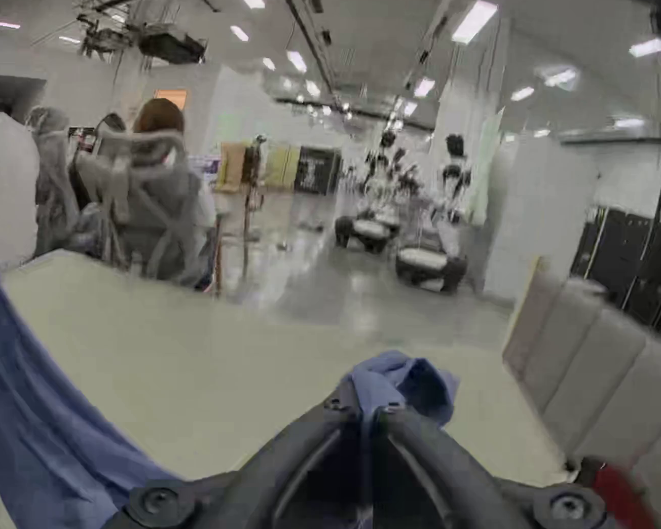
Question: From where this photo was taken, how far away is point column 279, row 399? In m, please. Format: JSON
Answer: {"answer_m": 0.60}

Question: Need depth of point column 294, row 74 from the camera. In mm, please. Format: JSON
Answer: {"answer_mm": 6725}

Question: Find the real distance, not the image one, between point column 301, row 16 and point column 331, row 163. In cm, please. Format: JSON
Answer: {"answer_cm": 373}

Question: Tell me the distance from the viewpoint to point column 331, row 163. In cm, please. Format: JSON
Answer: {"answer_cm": 714}

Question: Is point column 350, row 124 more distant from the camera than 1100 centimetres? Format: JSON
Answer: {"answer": false}

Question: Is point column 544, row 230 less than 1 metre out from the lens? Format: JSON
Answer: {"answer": false}

